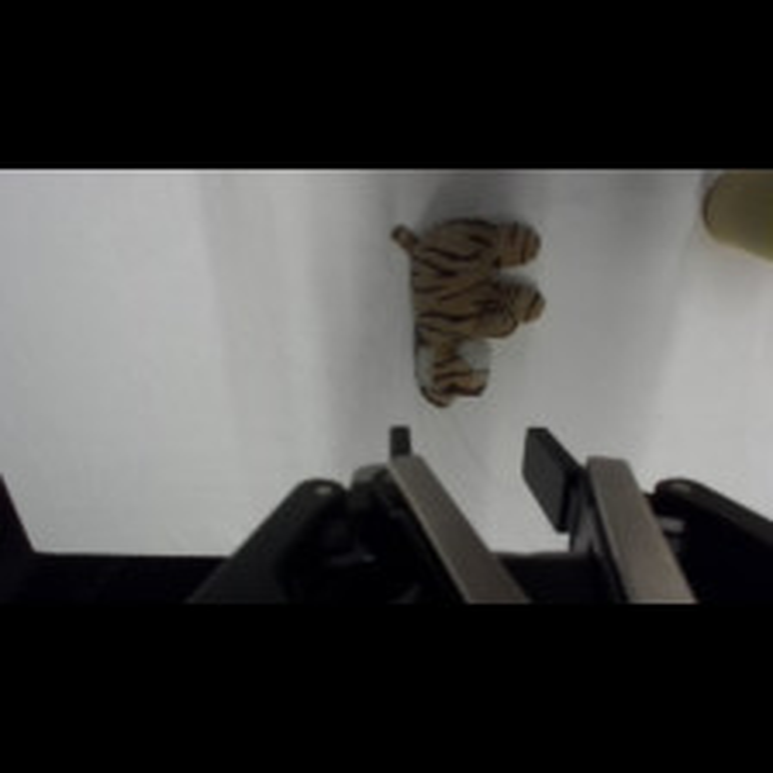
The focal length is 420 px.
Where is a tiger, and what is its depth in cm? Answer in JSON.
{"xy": [467, 308], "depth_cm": 27.5}
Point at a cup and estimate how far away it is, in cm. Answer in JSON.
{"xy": [743, 212], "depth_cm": 25.7}
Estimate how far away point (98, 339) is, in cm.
36.6
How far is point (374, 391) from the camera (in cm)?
36.6
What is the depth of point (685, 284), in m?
0.315
